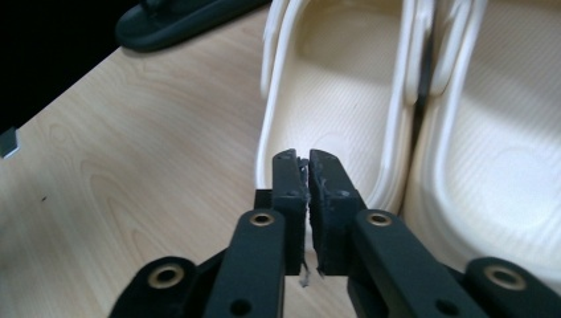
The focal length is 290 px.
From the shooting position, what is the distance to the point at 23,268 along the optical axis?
237 mm

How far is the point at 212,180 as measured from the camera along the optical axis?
230 mm

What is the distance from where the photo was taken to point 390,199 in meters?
0.17

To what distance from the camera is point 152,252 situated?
8.29 inches

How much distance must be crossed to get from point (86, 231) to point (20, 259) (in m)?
0.06

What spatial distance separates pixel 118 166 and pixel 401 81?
25.1cm

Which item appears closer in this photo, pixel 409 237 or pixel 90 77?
pixel 409 237

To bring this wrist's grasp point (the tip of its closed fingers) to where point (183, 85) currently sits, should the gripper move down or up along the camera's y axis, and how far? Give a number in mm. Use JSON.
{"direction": "up", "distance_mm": 85}

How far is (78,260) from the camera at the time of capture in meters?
0.23

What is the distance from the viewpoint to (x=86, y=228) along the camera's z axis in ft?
0.79

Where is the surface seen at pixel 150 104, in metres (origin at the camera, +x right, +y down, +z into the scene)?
(-0.139, -0.058, 0.306)

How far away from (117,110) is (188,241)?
194 millimetres

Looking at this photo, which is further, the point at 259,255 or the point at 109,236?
the point at 109,236

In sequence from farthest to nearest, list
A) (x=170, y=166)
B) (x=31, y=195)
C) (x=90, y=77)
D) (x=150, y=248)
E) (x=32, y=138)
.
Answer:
(x=90, y=77) > (x=32, y=138) > (x=31, y=195) > (x=170, y=166) > (x=150, y=248)

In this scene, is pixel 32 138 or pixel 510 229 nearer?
pixel 510 229

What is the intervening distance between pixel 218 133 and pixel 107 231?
12.1 centimetres

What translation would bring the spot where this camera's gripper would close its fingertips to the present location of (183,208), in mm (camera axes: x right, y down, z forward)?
(-84, 32, 111)

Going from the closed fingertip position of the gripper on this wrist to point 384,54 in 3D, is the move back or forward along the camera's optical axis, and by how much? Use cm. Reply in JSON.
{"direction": "forward", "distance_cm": 8.3}

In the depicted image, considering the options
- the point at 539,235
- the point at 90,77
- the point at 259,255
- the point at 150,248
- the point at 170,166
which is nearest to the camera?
the point at 259,255

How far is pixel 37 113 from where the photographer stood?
373 millimetres

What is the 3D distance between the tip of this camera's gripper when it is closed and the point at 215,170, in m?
0.14

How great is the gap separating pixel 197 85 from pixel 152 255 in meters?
0.17

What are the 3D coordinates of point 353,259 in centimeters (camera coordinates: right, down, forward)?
(1.9, 2.6, 7.5)

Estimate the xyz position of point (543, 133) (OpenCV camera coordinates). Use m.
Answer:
(0.156, -0.015, 0.169)

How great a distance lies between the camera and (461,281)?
59 millimetres

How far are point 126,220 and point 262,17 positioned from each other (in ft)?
0.85

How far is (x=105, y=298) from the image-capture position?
0.661 feet
